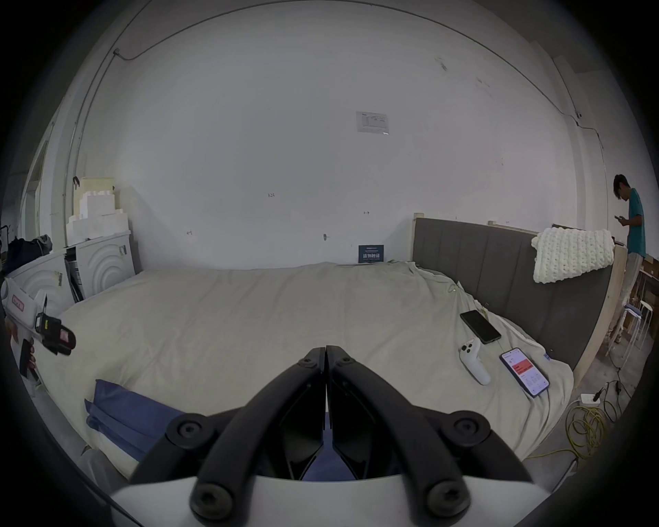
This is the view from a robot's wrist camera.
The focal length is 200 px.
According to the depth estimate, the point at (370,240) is 1.27 m from the camera.
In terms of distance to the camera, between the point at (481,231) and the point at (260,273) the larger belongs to the point at (260,273).
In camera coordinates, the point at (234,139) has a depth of 1.03 m.
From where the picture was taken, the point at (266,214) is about 1.18 m away.
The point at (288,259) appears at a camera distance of 1.26 m.
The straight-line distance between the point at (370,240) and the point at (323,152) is 0.65 m.
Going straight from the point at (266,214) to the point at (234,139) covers 0.58 m.
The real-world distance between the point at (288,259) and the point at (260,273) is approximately 0.25 m.
